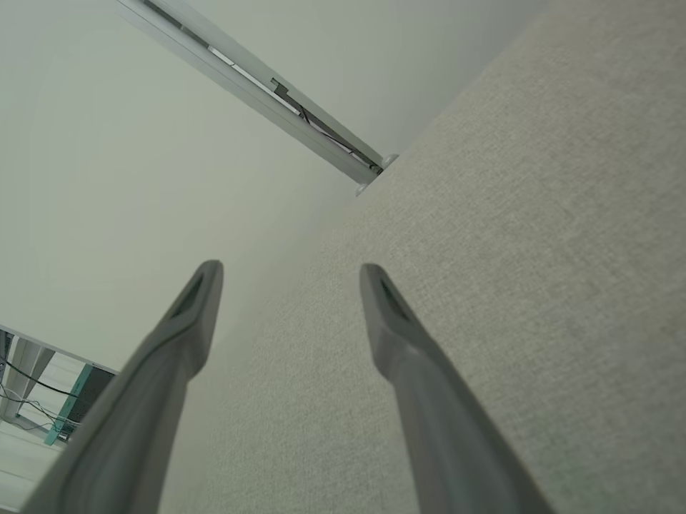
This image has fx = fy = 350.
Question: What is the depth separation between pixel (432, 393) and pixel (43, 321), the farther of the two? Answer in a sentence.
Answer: My estimate is 830 mm.

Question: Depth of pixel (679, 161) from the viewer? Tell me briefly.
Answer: Approximately 158 mm.

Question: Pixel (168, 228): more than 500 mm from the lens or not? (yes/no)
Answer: yes

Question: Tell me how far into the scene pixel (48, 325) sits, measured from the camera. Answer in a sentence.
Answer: It's about 913 mm away.

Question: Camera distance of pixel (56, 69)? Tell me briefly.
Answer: Estimated at 525 mm.

